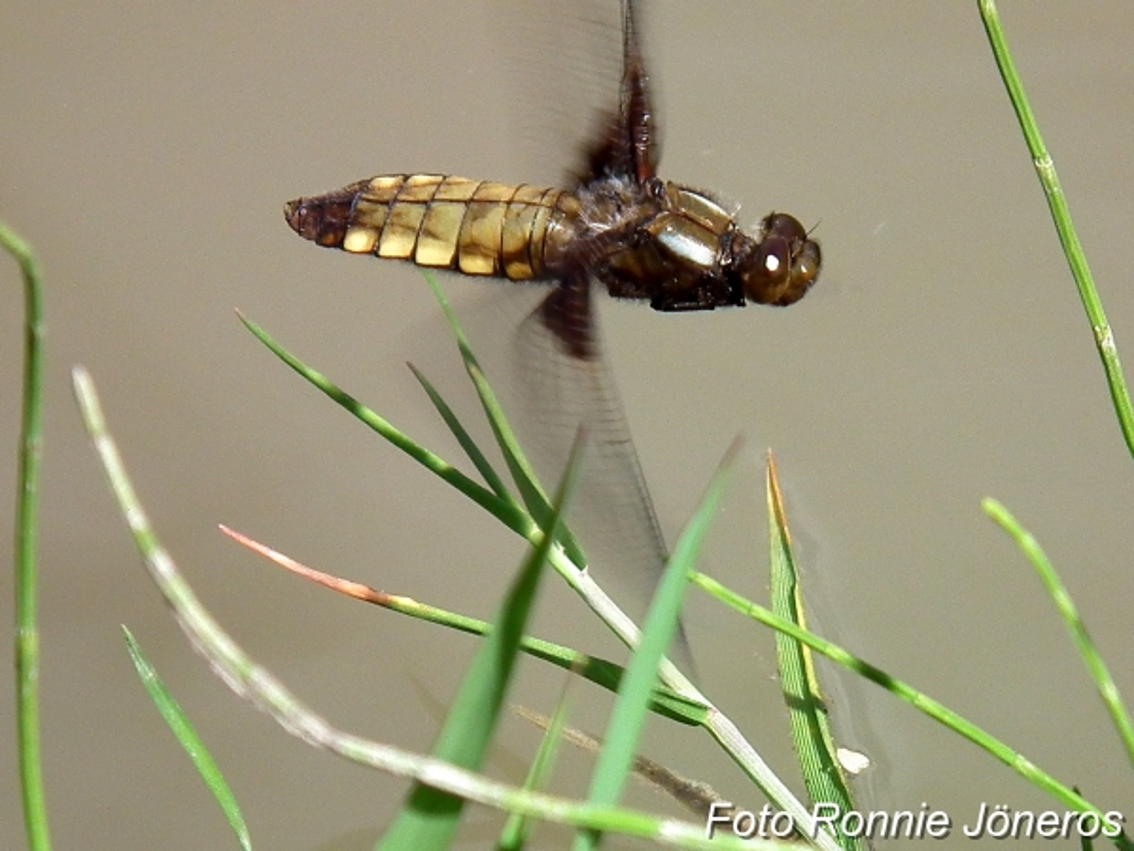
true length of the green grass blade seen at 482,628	4.2 centimeters
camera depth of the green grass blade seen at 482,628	13.8 centimeters
